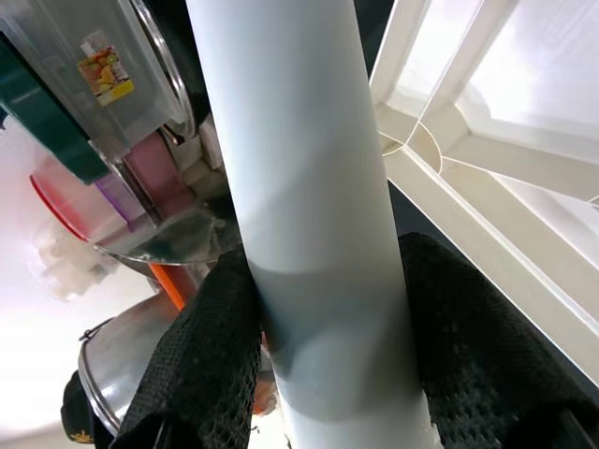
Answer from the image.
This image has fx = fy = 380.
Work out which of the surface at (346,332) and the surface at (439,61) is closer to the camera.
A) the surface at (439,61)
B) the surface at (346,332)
B
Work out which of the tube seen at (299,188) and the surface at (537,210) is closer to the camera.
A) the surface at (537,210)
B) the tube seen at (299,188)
B
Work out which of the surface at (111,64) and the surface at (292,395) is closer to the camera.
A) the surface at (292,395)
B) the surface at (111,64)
A
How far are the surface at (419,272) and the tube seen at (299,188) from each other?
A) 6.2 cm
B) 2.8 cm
B
